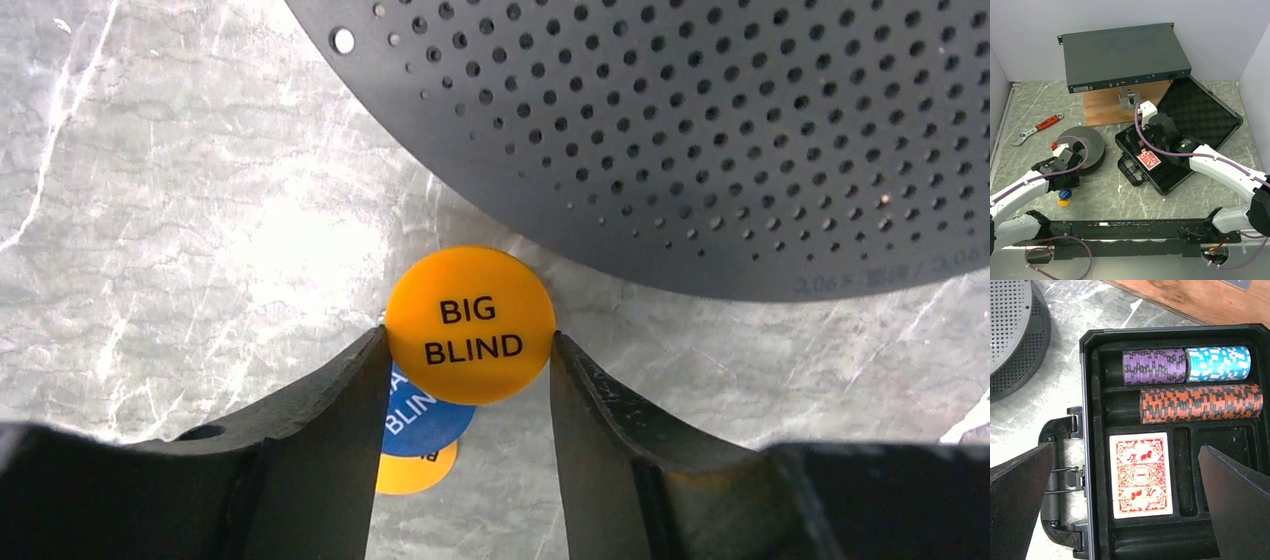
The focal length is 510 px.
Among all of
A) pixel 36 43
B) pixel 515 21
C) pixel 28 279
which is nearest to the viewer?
pixel 515 21

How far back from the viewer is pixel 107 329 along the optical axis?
0.170 m

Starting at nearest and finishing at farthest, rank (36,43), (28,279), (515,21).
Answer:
1. (515,21)
2. (36,43)
3. (28,279)

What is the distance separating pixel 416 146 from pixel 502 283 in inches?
2.50

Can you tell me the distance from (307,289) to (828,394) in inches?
7.43

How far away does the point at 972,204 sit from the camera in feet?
0.289

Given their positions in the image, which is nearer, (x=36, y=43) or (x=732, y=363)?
(x=36, y=43)

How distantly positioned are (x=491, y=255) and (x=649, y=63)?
7.1 centimetres

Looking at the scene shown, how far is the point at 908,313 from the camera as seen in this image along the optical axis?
0.171m

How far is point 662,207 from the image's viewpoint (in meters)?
0.087

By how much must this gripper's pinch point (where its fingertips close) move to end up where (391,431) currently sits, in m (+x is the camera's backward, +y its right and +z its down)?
(-0.027, -0.030, 0.035)

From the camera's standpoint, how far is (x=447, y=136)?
83 mm

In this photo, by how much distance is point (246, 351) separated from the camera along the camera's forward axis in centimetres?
17.4

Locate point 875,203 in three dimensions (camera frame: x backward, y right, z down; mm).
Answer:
(-90, 69, -14)

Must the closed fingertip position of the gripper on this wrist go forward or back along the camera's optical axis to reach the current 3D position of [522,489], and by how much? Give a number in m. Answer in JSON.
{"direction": "forward", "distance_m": 0.049}

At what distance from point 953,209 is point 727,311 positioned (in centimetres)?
8.4

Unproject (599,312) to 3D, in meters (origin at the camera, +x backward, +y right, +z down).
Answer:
(-0.170, 0.036, 0.010)

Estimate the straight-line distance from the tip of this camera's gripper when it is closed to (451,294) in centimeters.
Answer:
1.7

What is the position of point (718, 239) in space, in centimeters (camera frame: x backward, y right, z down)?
(-9.0, 4.0, -0.8)

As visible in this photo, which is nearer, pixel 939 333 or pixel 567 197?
pixel 567 197

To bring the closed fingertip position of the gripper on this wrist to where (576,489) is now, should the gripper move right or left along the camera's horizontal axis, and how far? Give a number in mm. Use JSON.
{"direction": "right", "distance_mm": 22}

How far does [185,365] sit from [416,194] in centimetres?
10.4

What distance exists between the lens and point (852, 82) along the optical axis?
81 millimetres

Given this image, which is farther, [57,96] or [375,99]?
[57,96]

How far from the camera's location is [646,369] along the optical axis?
0.178 m

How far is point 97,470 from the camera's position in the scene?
39 mm

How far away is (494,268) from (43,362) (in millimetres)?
165
